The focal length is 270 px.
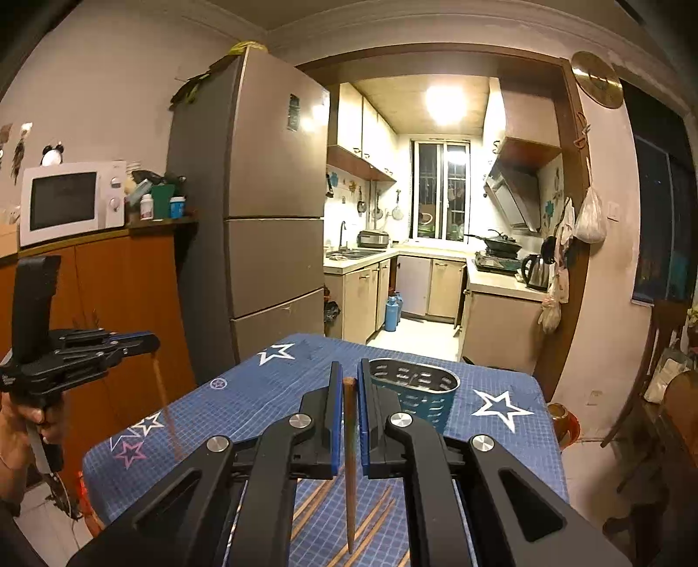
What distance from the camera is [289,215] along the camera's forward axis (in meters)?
1.03

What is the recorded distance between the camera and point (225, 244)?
0.82 m

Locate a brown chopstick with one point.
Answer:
(350, 462)

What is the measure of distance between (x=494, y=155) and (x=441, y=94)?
812mm

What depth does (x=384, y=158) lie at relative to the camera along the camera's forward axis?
260.6cm

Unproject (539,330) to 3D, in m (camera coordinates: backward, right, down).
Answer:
(-1.273, 1.119, 0.194)

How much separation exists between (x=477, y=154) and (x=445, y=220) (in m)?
1.00

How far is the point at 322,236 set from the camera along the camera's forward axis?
4.149 ft

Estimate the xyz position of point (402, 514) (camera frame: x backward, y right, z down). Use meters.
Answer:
(-0.271, 0.075, 0.297)

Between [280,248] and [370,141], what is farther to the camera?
[370,141]

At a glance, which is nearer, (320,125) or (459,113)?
(320,125)

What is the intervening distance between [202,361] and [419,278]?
2.42 meters

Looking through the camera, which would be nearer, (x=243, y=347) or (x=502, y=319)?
(x=243, y=347)

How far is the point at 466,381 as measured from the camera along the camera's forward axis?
0.60 meters

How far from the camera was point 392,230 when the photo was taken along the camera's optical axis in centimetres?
334.3

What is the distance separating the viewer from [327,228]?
8.205ft

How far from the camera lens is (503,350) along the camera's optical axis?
140.3cm

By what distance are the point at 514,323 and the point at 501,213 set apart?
6.475ft
